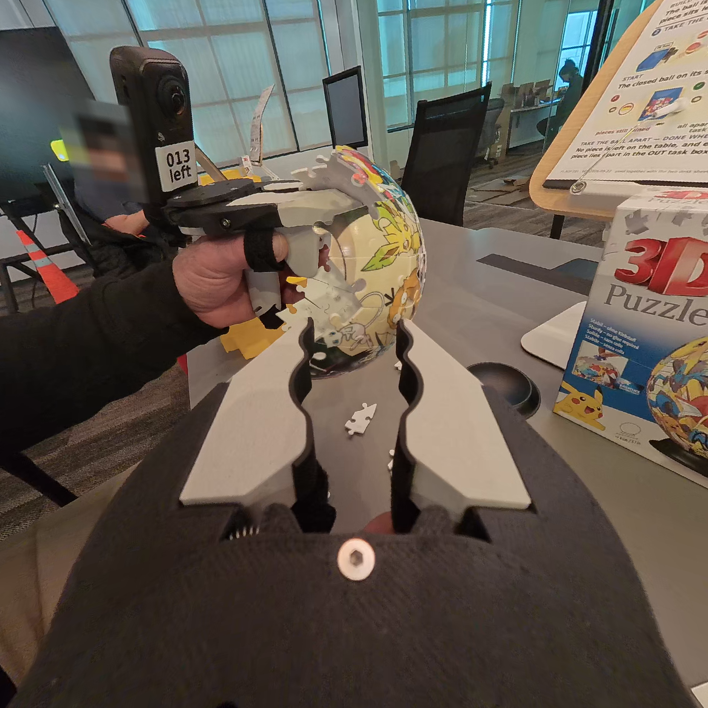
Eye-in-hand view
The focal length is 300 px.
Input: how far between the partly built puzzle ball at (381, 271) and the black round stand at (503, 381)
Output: 25.8 centimetres
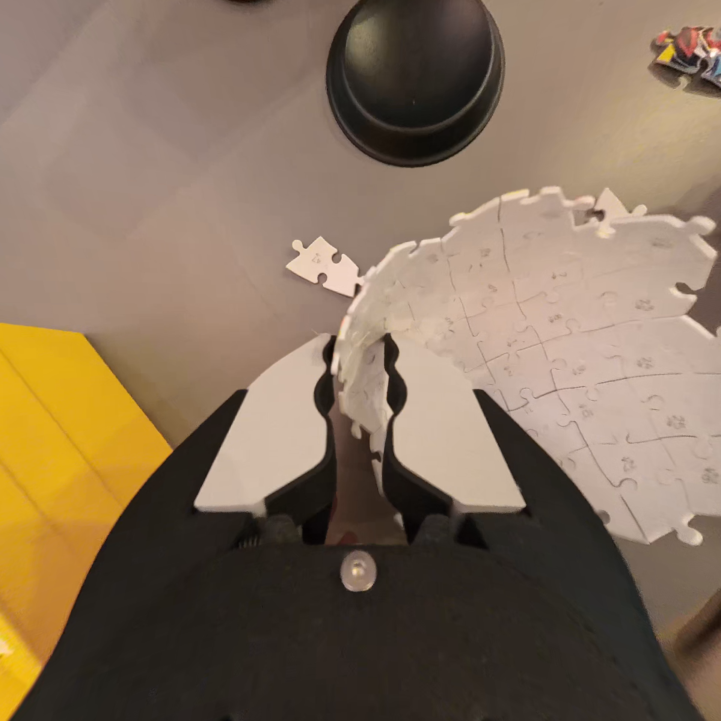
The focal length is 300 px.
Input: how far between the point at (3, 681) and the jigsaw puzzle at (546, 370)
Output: 37.0 centimetres
